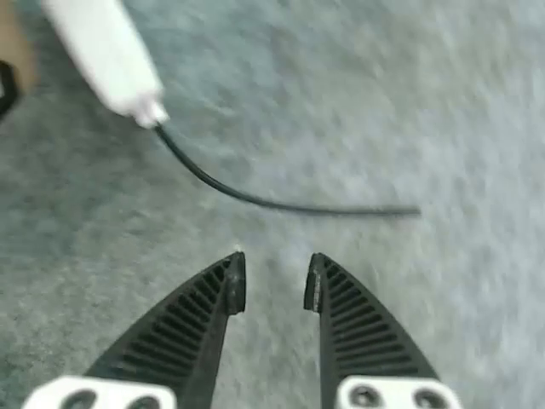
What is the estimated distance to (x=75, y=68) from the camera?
14.9cm

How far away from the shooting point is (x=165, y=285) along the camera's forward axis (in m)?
0.164

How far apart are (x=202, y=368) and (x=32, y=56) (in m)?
0.134

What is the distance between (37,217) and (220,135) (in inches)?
3.09

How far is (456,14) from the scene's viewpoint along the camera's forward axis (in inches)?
7.11

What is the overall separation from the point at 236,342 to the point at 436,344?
10.2 cm

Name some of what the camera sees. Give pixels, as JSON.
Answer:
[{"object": "thin black cable", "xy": [255, 202]}]

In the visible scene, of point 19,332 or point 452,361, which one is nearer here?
point 19,332

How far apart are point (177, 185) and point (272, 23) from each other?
79mm

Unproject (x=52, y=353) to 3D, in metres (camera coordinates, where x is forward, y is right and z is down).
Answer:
(0.157, -0.093, 0.061)

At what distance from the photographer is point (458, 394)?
0.202 meters

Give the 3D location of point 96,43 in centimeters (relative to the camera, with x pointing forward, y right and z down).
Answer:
(12.6, -6.0, -5.2)

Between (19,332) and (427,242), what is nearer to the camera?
(19,332)

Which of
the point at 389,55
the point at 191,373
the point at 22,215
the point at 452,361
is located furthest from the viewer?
the point at 452,361

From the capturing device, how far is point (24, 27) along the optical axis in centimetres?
14.4

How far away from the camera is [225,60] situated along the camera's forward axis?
0.161 metres

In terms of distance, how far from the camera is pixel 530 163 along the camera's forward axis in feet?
0.648

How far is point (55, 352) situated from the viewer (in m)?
0.157
